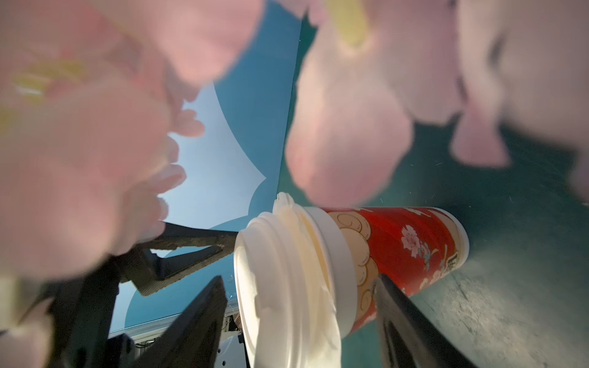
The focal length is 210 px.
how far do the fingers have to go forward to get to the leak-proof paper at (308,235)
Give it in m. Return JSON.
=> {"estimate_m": 0.024}
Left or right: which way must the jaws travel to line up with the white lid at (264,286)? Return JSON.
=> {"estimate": "left"}
